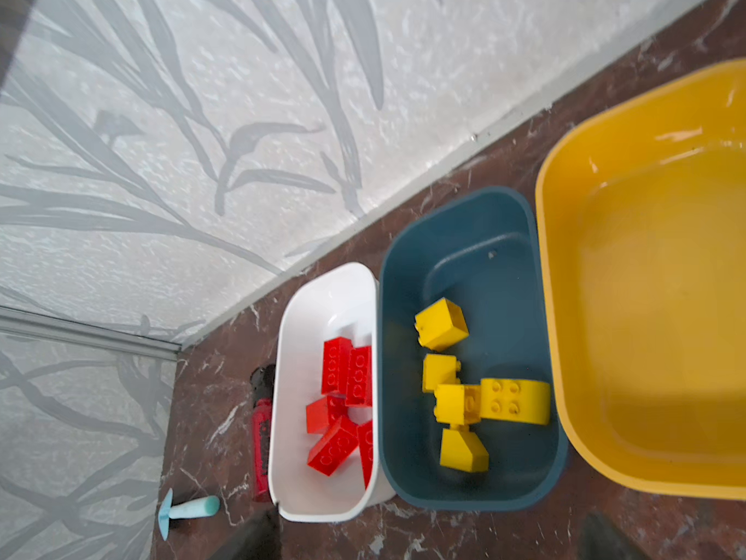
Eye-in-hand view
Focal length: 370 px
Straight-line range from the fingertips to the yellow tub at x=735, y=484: 19.1 cm.
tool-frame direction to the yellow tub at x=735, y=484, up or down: Down.
